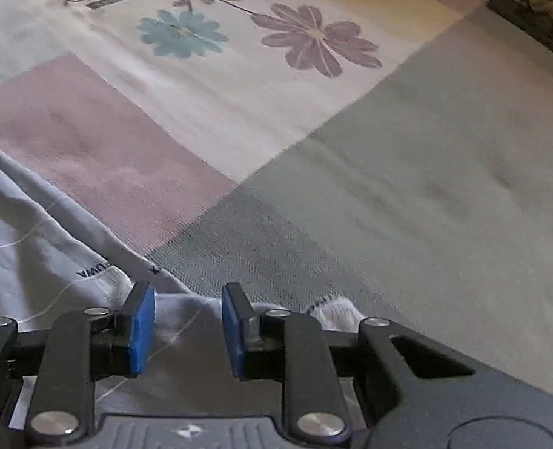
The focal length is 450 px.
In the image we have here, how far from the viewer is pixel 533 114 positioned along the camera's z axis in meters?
0.350

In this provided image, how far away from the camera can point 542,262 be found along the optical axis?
0.257 meters

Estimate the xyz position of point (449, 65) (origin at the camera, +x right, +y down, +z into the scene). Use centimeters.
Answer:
(15.9, -13.6, 36.3)

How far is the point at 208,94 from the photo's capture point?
0.928 feet

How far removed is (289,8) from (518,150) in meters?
0.229

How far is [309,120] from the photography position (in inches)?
11.25

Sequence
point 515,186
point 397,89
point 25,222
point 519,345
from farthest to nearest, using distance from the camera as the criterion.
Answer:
point 397,89 > point 515,186 > point 519,345 > point 25,222

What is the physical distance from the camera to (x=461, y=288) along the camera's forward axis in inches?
9.19

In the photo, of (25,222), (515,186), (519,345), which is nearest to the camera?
(25,222)

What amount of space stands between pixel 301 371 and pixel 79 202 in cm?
17.8

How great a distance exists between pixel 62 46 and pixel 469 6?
1.459 ft

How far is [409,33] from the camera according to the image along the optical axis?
381 millimetres

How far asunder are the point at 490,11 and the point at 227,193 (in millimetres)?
443

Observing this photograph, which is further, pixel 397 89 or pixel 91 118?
pixel 397 89

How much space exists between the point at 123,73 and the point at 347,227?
0.584 ft

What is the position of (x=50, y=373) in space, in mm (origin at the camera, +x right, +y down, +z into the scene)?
(-37, 26, 67)

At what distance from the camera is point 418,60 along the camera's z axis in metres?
0.355

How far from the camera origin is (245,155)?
10.11 inches

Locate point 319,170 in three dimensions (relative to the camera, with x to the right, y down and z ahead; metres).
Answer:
(0.025, -0.031, 0.261)

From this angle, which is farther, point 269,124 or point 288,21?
point 288,21

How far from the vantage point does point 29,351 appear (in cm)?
8.0

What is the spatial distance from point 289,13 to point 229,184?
0.677ft

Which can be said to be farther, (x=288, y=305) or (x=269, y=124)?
(x=269, y=124)
